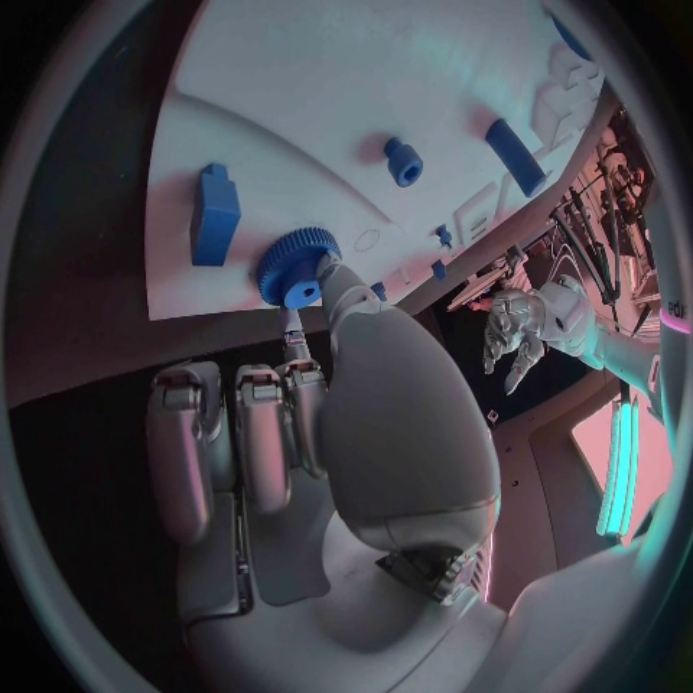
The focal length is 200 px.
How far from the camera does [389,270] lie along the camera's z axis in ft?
0.74

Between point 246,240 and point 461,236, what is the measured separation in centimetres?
25.1

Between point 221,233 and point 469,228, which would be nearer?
point 221,233

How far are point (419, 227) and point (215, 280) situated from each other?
6.76 inches

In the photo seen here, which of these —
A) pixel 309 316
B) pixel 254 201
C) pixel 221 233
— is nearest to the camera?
pixel 221 233

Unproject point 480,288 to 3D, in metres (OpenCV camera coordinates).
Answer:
(1.146, -0.387, 1.347)

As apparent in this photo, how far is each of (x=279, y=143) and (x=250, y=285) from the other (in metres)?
0.09

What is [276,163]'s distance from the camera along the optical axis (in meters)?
0.06

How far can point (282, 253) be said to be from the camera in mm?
103

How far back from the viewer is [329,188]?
8.9 cm

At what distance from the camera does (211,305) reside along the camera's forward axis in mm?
121

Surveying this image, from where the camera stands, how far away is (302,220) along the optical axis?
100mm

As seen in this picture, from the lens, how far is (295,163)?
6.8cm

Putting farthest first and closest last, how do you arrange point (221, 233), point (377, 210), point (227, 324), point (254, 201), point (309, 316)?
point (309, 316)
point (227, 324)
point (377, 210)
point (254, 201)
point (221, 233)

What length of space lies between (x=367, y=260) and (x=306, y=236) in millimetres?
87

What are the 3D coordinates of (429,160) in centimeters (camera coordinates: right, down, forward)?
(5.0, -8.5, 8.6)

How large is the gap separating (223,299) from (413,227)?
0.540 ft

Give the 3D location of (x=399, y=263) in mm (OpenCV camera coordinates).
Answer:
(69, -79, 218)

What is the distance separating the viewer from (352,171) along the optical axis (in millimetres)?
72

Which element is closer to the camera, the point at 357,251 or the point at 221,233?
the point at 221,233

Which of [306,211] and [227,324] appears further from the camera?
[227,324]

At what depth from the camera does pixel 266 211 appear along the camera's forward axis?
83 millimetres

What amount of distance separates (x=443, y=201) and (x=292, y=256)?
0.13 metres
